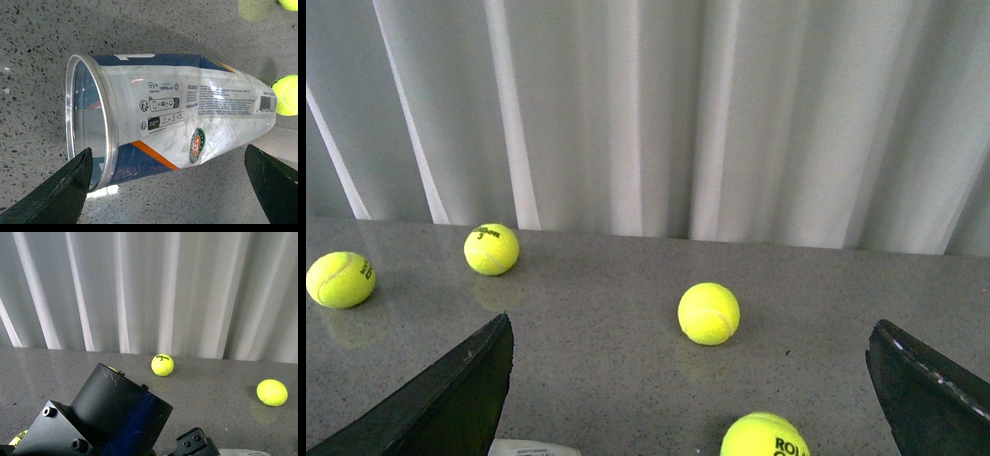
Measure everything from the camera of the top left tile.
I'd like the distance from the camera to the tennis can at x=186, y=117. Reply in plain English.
It's about 5.0 inches away.
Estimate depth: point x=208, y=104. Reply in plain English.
The camera is 5.8 inches from point x=208, y=104.
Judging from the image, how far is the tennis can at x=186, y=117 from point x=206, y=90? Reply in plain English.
I get 1.3 inches.
